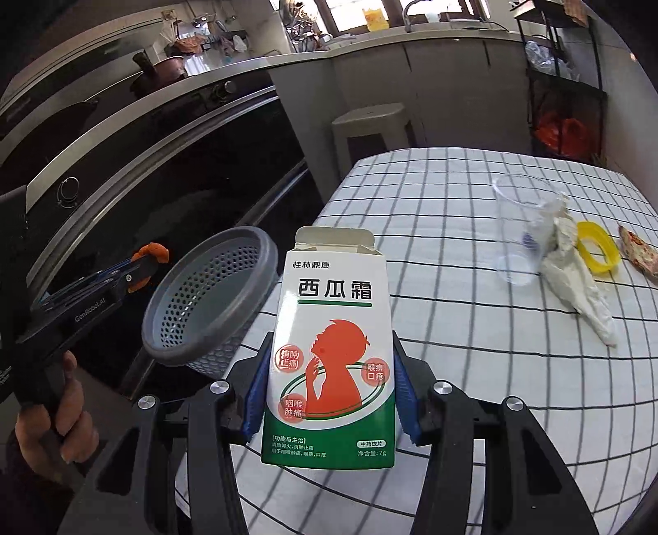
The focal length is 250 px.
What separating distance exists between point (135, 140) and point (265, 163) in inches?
15.53

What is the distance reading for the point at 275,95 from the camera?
63.5 cm

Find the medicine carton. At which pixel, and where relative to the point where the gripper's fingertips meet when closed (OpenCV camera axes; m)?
(330, 353), offset (-0.001, -0.008, -0.033)

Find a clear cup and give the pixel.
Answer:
(518, 230)

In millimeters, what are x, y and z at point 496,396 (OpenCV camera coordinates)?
(128, 89, 148)

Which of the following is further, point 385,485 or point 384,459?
point 385,485

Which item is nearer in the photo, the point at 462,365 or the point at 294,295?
the point at 294,295

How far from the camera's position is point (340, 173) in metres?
1.000

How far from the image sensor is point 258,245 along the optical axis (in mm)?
412

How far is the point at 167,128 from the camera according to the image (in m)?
0.387

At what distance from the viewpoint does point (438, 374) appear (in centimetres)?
18.1

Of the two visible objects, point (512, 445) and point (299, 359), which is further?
point (299, 359)

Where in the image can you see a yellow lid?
(598, 247)

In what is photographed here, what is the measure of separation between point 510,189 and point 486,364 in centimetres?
16.3

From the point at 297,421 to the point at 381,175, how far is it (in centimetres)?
44.8

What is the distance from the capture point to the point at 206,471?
42 mm

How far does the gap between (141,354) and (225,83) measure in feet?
2.163

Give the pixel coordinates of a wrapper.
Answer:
(641,256)

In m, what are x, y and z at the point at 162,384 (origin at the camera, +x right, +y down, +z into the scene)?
(-0.377, 0.233, 0.441)

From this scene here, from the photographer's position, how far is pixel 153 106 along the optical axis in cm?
32.8

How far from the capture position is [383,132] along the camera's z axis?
782 millimetres
